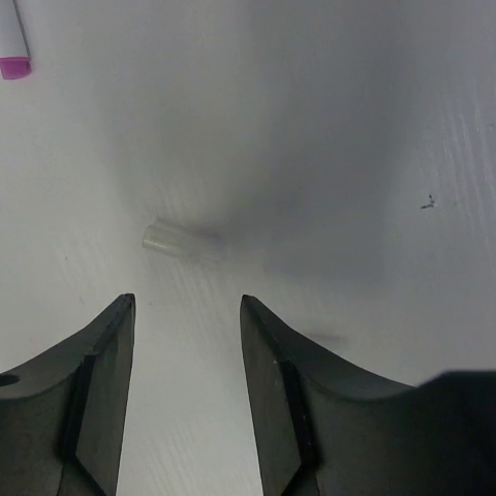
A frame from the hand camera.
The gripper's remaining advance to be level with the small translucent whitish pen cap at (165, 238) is 3.5 cm.
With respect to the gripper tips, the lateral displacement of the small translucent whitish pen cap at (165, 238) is 0.9 cm to the left.
